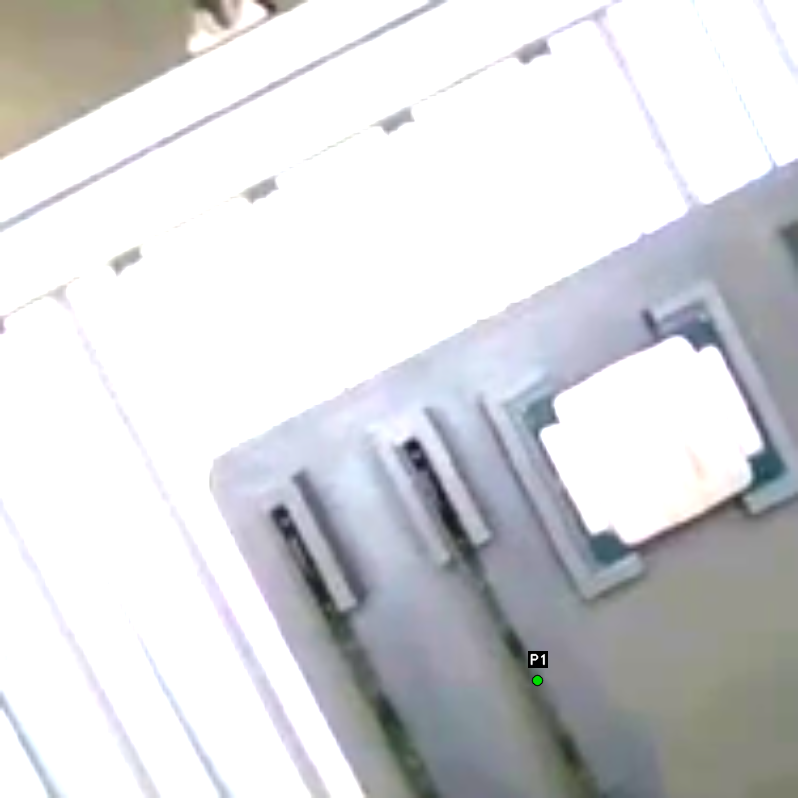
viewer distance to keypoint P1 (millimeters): 354
